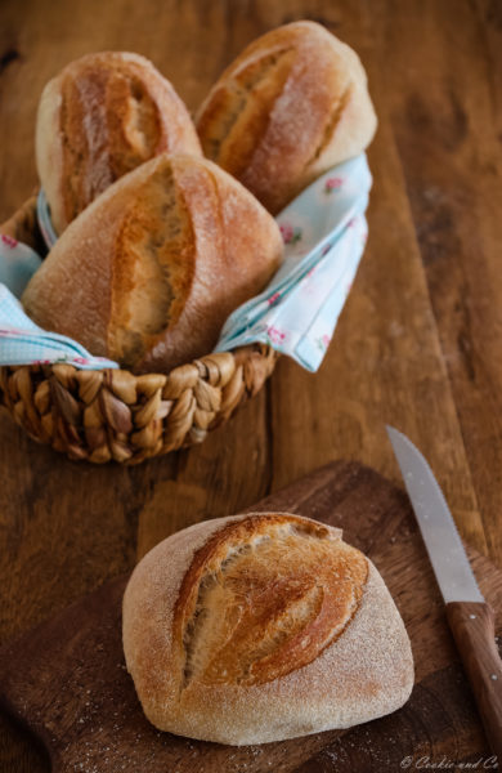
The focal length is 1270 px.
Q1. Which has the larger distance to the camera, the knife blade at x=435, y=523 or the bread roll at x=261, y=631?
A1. The knife blade.

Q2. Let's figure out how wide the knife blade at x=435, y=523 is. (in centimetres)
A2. 1.6cm.

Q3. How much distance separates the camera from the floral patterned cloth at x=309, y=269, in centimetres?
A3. 66.4cm.

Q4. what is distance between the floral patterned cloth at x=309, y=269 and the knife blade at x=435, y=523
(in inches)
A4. 5.9in.

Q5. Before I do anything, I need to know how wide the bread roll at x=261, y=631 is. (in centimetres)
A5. 12.0cm.

